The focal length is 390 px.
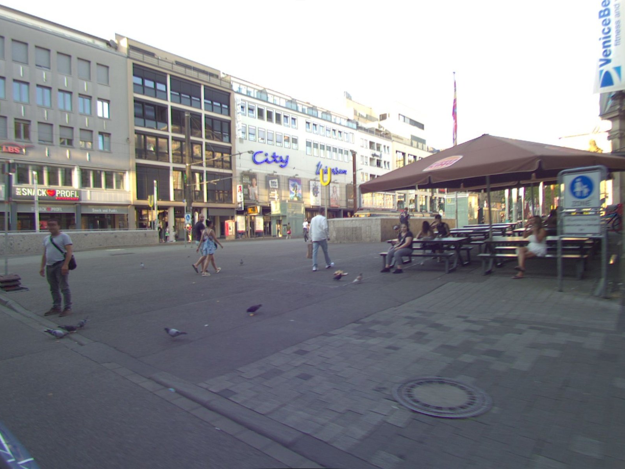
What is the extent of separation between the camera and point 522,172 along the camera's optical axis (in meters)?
7.73

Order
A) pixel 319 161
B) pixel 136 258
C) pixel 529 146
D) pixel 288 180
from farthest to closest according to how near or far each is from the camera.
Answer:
pixel 319 161, pixel 288 180, pixel 136 258, pixel 529 146

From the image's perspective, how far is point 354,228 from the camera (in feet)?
74.5

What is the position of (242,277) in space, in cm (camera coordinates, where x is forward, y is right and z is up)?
(1075, -194, -116)

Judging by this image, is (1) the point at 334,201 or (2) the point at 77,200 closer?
(2) the point at 77,200

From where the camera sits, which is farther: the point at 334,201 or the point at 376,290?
the point at 334,201

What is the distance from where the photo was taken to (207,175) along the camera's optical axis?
154ft

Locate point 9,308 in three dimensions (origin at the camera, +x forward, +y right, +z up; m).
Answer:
(7.47, -5.91, -1.39)

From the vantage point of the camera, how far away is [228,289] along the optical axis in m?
8.91

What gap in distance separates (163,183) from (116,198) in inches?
214

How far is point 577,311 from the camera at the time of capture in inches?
240

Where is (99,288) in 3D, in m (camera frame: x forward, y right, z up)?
(9.42, -5.21, -1.28)

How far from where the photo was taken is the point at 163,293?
8.59 meters

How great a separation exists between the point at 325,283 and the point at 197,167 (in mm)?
40072

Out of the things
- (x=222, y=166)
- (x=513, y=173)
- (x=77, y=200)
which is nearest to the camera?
(x=513, y=173)

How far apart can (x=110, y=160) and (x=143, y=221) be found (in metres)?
12.4

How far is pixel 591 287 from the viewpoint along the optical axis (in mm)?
7011

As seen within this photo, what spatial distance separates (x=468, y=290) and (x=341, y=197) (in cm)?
6085

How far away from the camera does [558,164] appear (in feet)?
25.1

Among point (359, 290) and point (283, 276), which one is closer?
point (359, 290)

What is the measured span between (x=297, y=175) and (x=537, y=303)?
2131 inches

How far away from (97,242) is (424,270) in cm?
2798

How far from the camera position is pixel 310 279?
9.88 meters
